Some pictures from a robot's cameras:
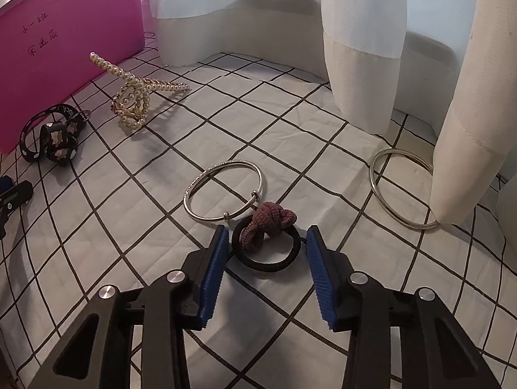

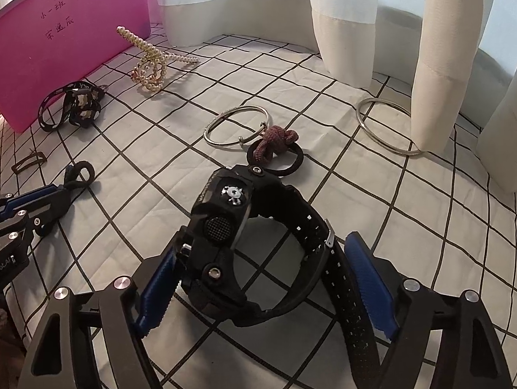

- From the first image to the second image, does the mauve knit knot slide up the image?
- Yes.
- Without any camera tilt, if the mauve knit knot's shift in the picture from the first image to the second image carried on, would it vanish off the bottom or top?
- Top.
